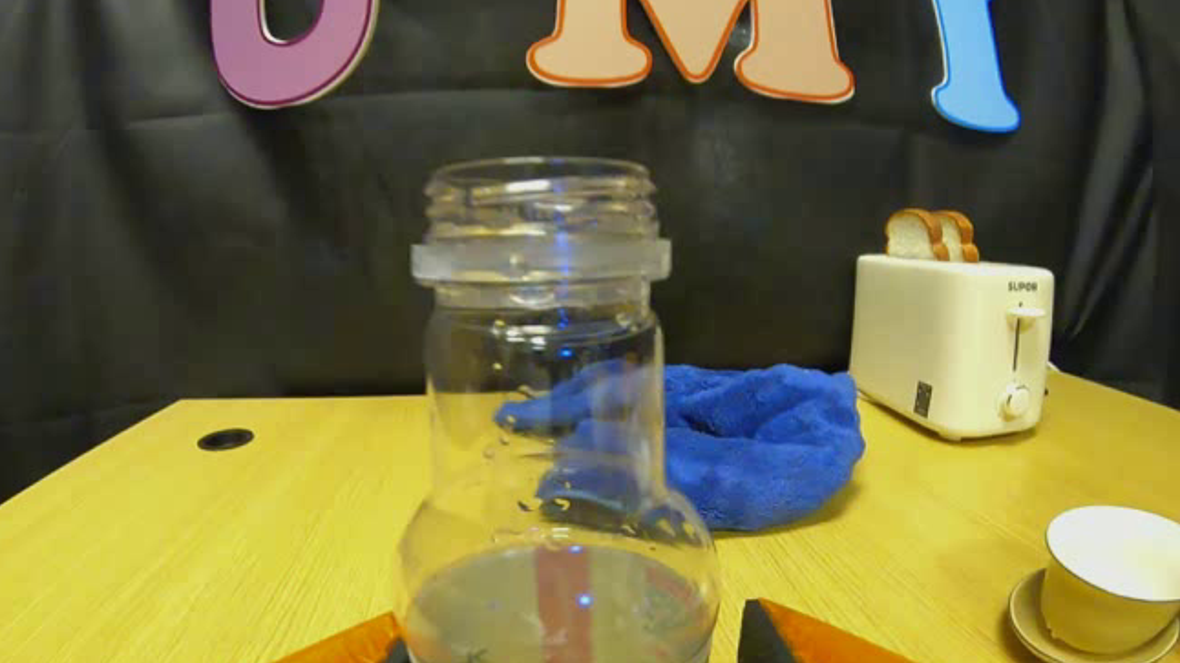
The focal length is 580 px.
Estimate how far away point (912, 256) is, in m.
0.49
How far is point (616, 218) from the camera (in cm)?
8.5
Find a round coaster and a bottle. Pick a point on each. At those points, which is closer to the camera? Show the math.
Round coaster: pixel (1023, 610), depth ≈ 17.5 cm
Bottle: pixel (561, 565), depth ≈ 8.8 cm
Comparison: 8.8 < 17.5
Closer: bottle
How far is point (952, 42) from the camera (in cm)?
51.8
